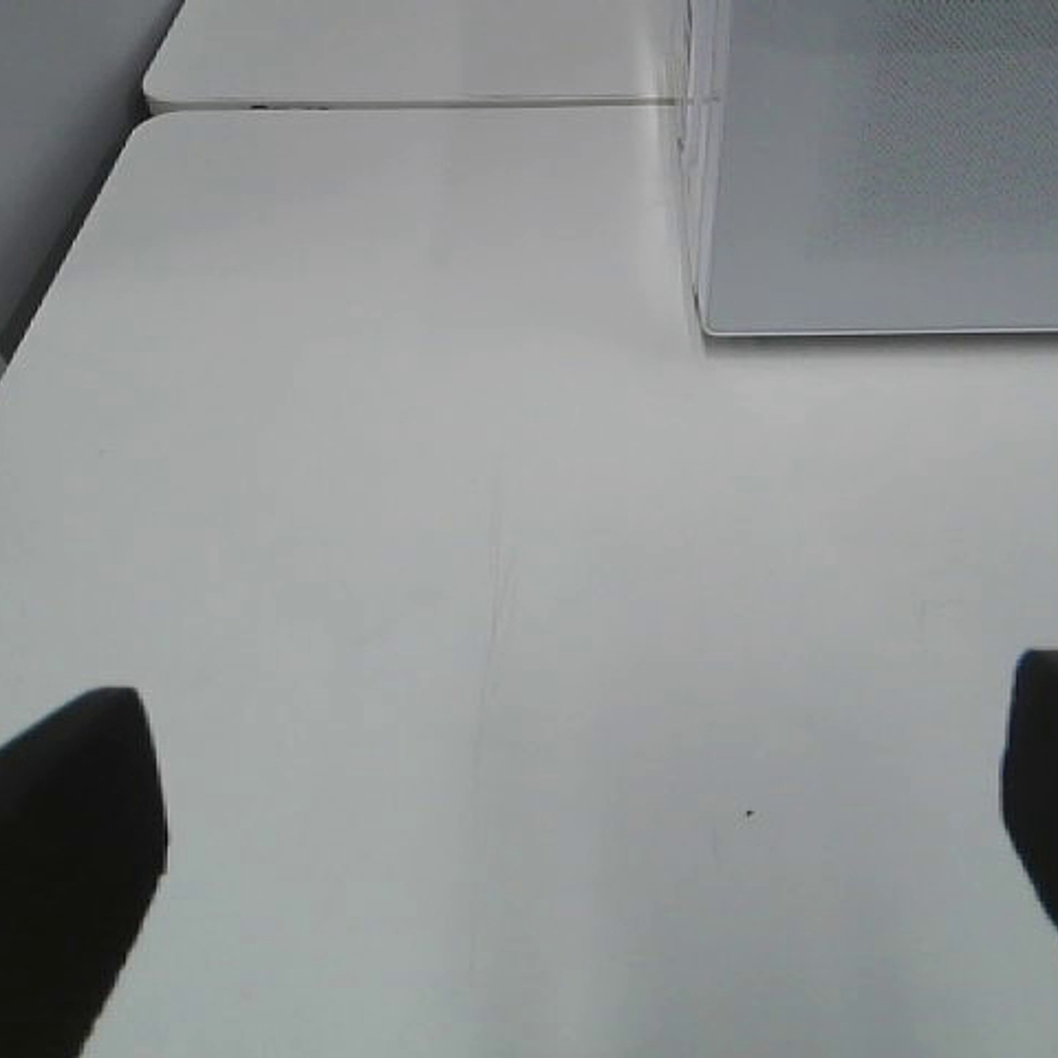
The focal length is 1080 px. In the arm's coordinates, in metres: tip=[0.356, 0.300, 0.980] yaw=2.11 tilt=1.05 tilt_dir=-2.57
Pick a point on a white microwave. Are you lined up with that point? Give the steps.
White microwave: pixel (904, 166)
Going straight down, the gripper lands: below the image
Error right in the image ≈ 0.128 m
Error up in the image ≈ 0.339 m
Image right, in the arm's axes = (cos(yaw), sin(yaw)) = (cos(2.11), sin(2.11)) = (-0.513, 0.858)
Image up, in the arm's axes = (-sin(yaw), cos(yaw)) = (-0.858, -0.513)
Move = error right × image right + error up × image up = 0.128 × (-0.513, 0.858) + 0.339 × (-0.858, -0.513) = (-0.357, -0.064) m
New position = tip + move = (0.356, 0.300) + (-0.357, -0.064) = (-0.001, 0.236) m
Length of the move = √((-0.357)² + (-0.064)²) = 0.363 m
Lined up (within 0.02 m)? 0.363 ≥ 0.02, so no
